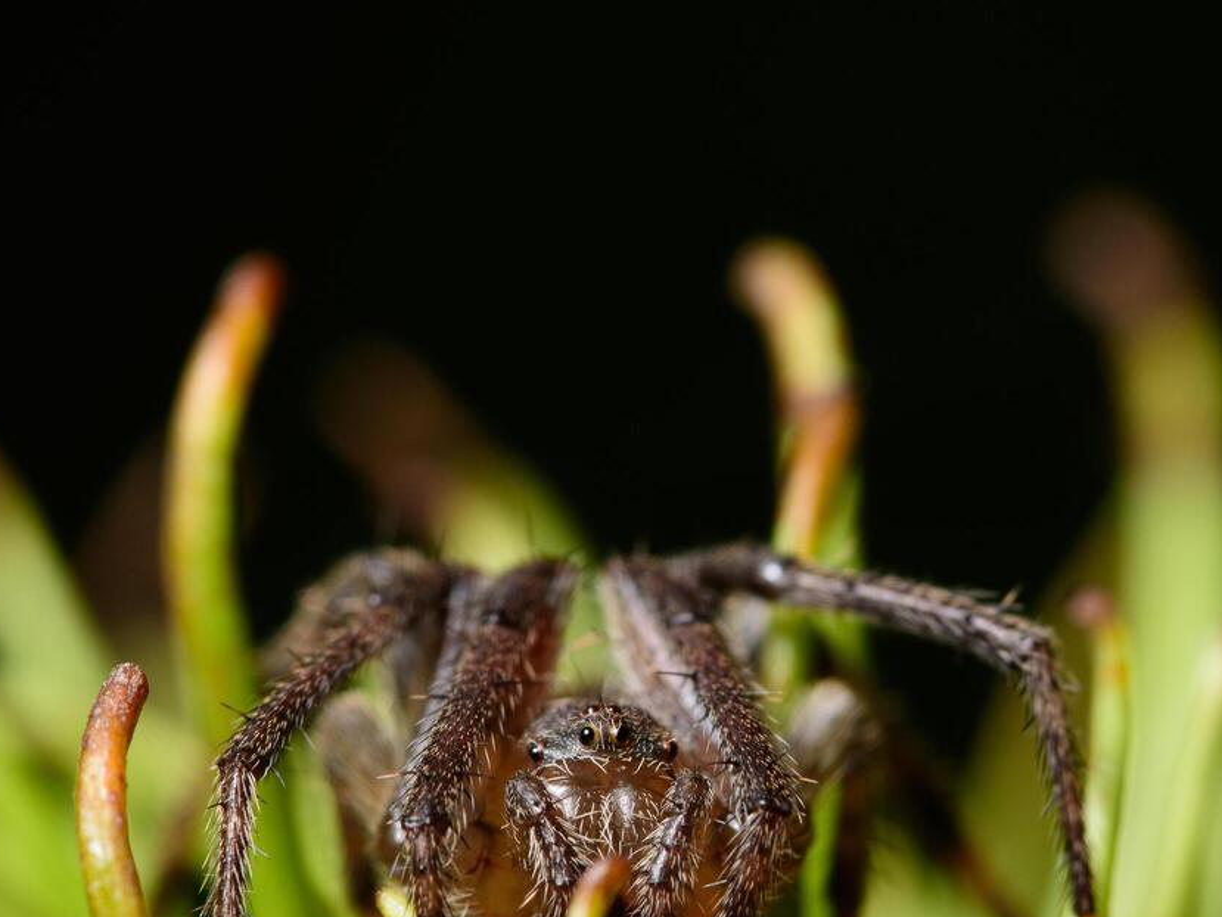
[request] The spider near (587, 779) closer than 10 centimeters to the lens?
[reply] yep
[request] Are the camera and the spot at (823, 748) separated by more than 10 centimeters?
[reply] nope
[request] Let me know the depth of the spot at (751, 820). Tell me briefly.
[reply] Somewhere near 5.8 centimeters.
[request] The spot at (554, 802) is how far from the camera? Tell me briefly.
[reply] 5.9 centimeters from the camera.
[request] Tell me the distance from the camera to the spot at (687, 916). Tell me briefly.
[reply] Close to 5.8 centimeters.
